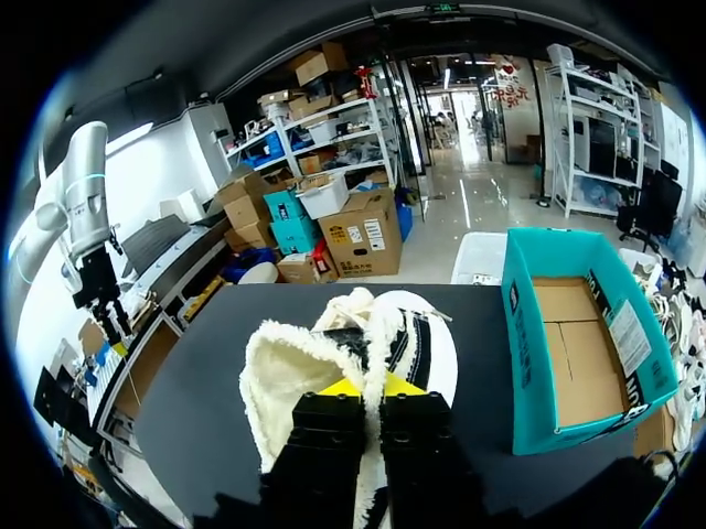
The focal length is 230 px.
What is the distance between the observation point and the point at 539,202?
2149 mm

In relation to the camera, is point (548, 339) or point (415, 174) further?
point (415, 174)

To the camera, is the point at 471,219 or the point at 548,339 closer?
the point at 548,339

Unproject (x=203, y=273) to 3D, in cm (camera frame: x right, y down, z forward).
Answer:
(-155.2, -7.3, 178.1)

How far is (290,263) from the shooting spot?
66.93 inches

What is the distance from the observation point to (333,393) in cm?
9.1

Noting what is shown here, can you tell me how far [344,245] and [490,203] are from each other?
6.360 ft

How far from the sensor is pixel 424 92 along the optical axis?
405.9 centimetres

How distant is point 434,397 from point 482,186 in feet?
11.578

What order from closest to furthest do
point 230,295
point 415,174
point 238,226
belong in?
point 230,295 < point 238,226 < point 415,174

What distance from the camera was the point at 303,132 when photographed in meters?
2.326

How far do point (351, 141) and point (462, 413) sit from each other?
8.823ft

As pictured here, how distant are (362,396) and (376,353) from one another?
23 millimetres

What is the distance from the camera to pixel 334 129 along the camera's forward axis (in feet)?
7.031

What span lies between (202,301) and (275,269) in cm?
67.3

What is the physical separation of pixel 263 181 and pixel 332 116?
1.053 m

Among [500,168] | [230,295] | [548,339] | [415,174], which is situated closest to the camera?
[548,339]

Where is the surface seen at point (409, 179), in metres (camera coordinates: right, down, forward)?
(0.489, -1.220, 2.540)

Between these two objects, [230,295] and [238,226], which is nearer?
[230,295]

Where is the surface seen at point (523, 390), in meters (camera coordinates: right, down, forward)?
(0.202, 0.143, 0.229)

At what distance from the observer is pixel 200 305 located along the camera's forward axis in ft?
4.629

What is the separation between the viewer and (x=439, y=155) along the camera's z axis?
15.766 ft

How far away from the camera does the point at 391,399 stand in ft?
0.278
